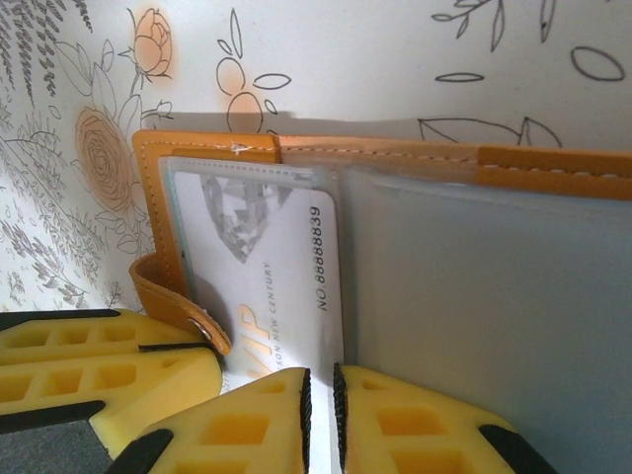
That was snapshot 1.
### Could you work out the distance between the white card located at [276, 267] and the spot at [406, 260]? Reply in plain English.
The direct distance between the white card located at [276, 267] and the spot at [406, 260] works out to 3.4 cm.

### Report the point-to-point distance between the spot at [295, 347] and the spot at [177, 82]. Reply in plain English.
distance from the spot at [295, 347] to the spot at [177, 82] is roughly 7.9 cm

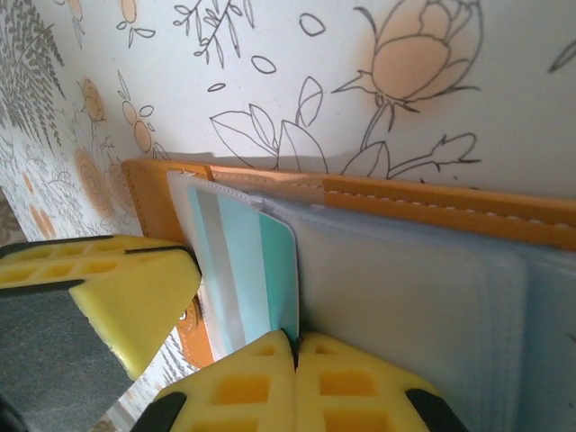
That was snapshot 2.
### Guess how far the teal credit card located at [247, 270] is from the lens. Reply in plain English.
Seen from the camera, the teal credit card located at [247, 270] lies at a depth of 10.2 cm.

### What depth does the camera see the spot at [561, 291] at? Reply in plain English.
The camera depth at the spot at [561, 291] is 5.2 cm.

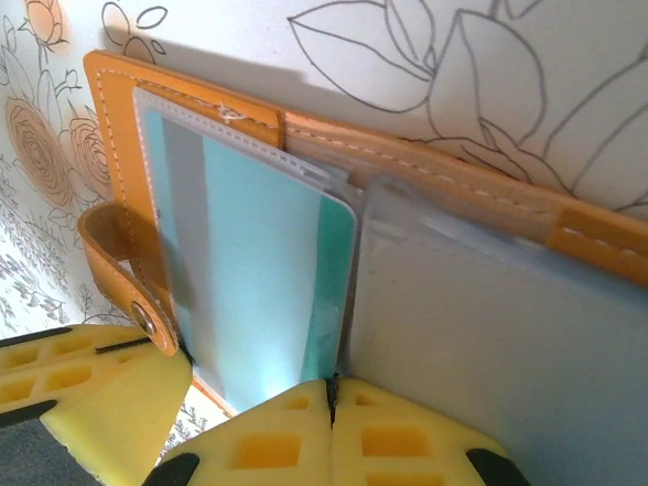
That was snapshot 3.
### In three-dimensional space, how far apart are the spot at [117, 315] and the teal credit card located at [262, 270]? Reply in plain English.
Measured point to point, the spot at [117, 315] and the teal credit card located at [262, 270] are 11.0 cm apart.

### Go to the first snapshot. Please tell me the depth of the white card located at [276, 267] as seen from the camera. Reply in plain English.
Judging by eye, the white card located at [276, 267] is 9.4 cm from the camera.

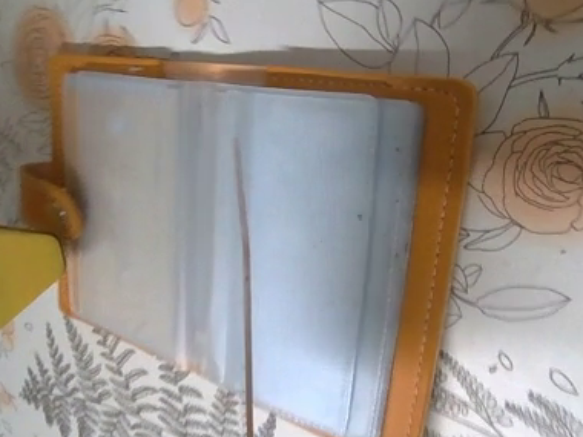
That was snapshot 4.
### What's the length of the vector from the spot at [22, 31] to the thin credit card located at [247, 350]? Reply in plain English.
The Euclidean distance from the spot at [22, 31] to the thin credit card located at [247, 350] measures 15.9 cm.

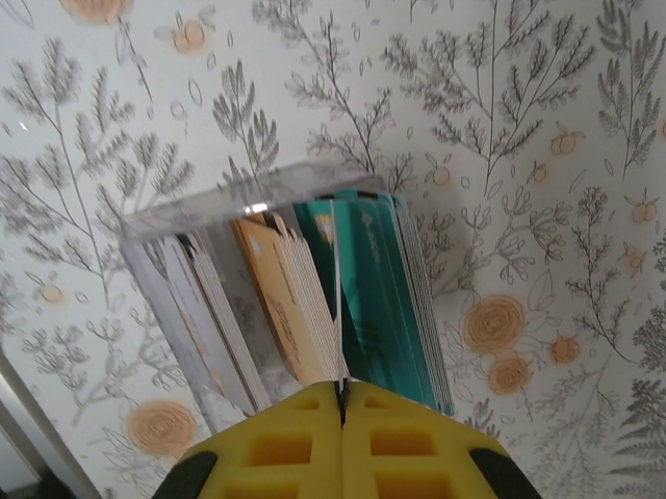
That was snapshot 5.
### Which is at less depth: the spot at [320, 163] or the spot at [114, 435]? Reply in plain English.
Between the spot at [320, 163] and the spot at [114, 435], the lens is nearest to the spot at [320, 163].

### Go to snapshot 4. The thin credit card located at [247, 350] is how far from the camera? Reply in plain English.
The thin credit card located at [247, 350] is at a depth of 17.5 cm.

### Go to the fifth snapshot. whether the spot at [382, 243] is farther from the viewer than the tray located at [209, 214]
no

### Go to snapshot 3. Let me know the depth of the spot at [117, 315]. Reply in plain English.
Measured from the camera, the spot at [117, 315] is 17.1 cm away.

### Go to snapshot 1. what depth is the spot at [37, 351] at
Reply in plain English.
Measured from the camera, the spot at [37, 351] is 10.7 cm away.

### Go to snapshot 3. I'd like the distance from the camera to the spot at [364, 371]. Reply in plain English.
The camera depth at the spot at [364, 371] is 8.5 cm.

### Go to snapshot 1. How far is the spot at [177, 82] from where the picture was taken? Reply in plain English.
The z-distance from the camera to the spot at [177, 82] is 10.6 cm.

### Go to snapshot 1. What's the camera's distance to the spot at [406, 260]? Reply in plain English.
Seen from the camera, the spot at [406, 260] lies at a depth of 7.4 cm.

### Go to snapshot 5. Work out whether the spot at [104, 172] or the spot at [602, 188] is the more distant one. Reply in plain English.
From the camera's viewpoint, the farther of the spot at [104, 172] and the spot at [602, 188] is the spot at [602, 188].

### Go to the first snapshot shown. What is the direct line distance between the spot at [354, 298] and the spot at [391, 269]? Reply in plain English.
A straight line from the spot at [354, 298] to the spot at [391, 269] would be 1.3 cm long.

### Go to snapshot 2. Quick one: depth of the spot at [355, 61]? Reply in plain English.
The estimated depth of the spot at [355, 61] from the camera is 6.4 cm.

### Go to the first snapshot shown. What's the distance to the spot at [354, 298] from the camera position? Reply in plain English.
The spot at [354, 298] appears at a camera distance of 8.5 cm.

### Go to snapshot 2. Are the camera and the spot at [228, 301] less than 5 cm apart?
no

